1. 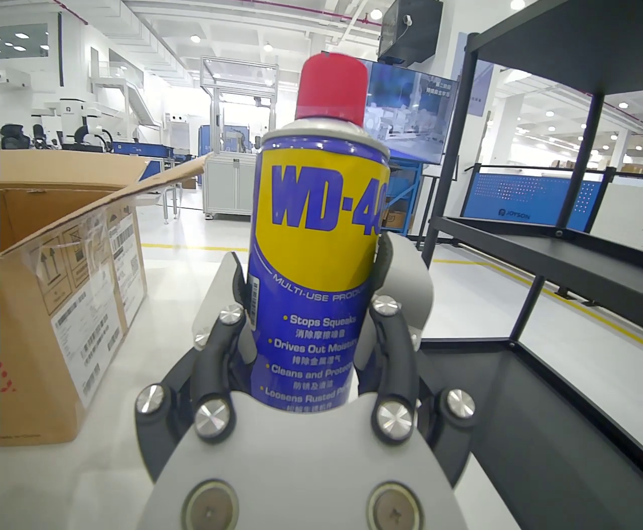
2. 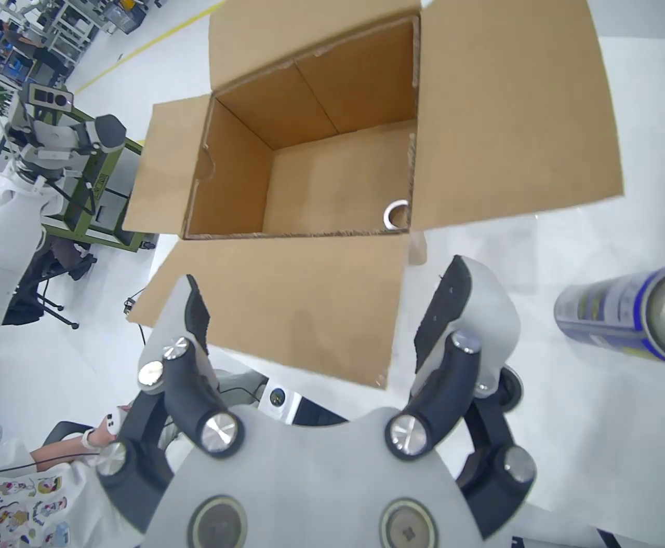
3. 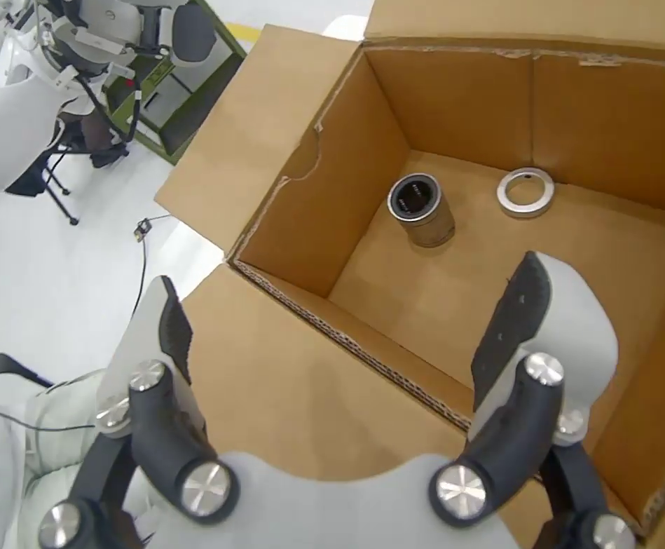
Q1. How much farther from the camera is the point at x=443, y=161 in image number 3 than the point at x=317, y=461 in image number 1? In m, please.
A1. 0.329 m

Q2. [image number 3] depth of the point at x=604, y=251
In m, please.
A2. 0.273 m

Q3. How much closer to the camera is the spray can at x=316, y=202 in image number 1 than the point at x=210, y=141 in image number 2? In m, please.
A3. 0.288 m

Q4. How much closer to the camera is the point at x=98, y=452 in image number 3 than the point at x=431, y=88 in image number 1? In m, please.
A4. 2.614 m

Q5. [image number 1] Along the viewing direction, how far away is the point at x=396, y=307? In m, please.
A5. 0.081 m

